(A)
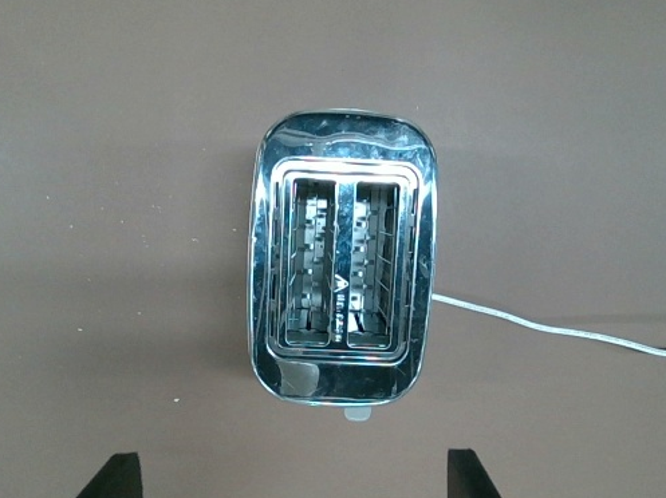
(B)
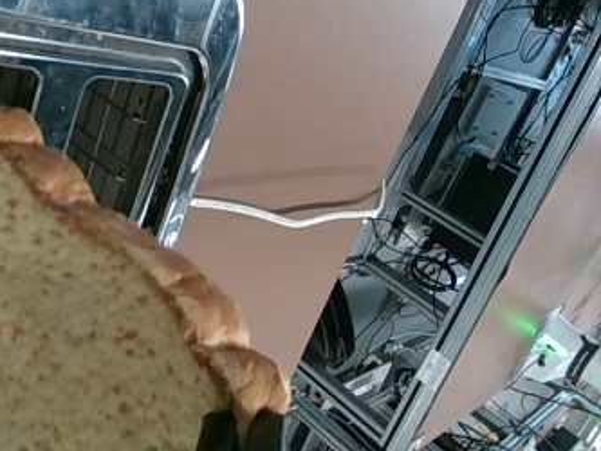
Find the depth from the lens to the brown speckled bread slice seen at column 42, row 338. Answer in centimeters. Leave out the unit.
18.5
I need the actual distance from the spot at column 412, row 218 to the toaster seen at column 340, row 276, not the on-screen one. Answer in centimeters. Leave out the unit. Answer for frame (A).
7.5
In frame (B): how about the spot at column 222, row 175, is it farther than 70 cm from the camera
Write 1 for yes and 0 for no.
0
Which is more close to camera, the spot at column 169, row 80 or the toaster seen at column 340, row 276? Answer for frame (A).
toaster seen at column 340, row 276
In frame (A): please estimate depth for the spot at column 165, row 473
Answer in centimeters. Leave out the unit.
62.4
